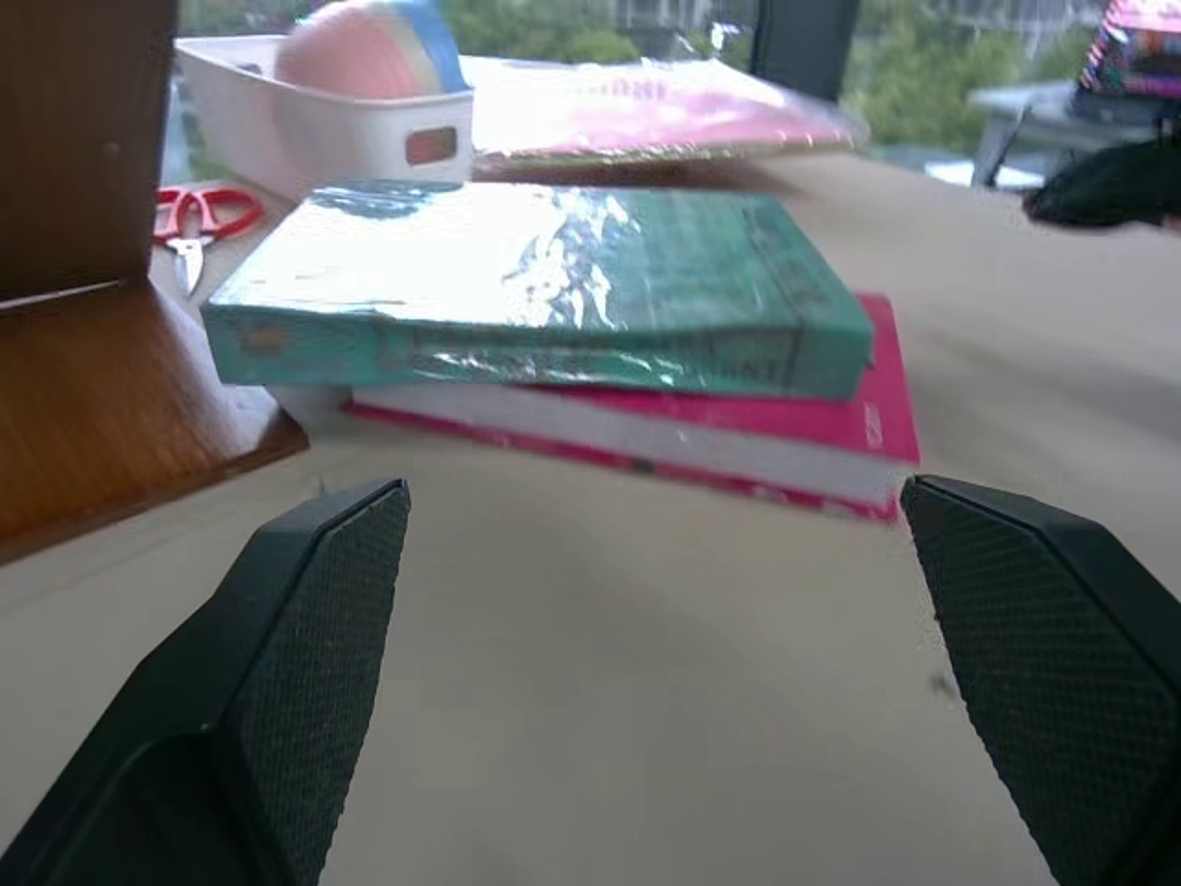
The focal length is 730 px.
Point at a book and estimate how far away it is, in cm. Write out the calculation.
Location: (554, 277)
Edges: (224, 281), (852, 297)
Apparent size = √((852 − 224)² + (297 − 281)²) = 628 px
Physical size ≈ 23.1 cm
Distance = focal length × physical size ÷ apparent size = 730 × 23.1 ÷ 628 = 26.9 cm
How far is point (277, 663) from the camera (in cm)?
6.2
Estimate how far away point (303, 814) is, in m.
0.066
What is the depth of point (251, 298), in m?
0.249
